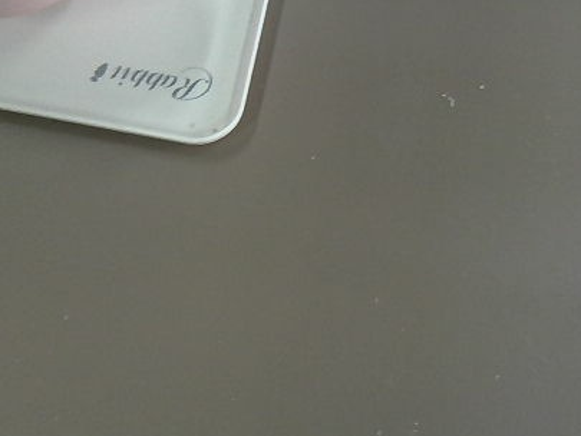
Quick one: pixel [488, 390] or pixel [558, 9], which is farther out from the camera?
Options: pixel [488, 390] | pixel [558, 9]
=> pixel [558, 9]
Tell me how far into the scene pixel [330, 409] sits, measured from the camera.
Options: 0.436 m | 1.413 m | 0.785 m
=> 0.436 m
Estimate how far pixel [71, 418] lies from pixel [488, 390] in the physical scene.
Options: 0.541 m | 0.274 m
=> 0.274 m
